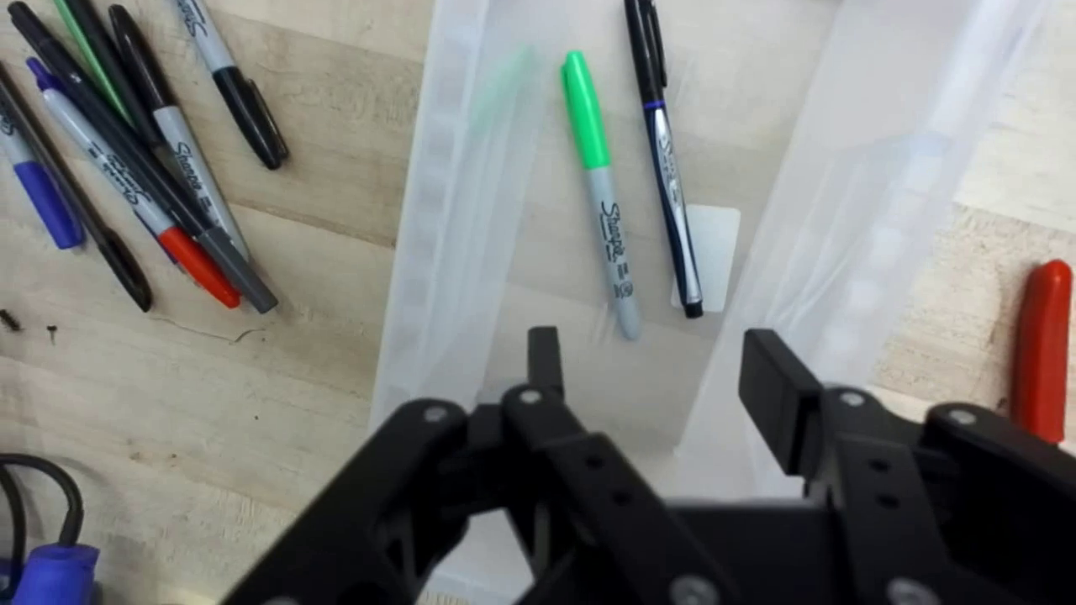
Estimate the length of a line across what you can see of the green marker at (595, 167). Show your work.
Actual size ~ 13.5 cm
Opposite edges: (571, 52), (633, 339)
Size in the image = sqrt((633 - 571)**2 + (339 - 52)**2) = 294 px
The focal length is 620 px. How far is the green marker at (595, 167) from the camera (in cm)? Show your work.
Depth = focal length * actual size / size in the image = 620 * 13.5 / 294 = 28.5 cm
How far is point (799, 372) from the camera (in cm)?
13.9
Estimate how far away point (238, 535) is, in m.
0.400
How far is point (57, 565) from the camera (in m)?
0.344
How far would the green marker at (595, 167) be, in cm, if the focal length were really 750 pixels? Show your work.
Depth = focal length * actual size / size in the image = 750 * 13.5 / 294 = 34.4 cm
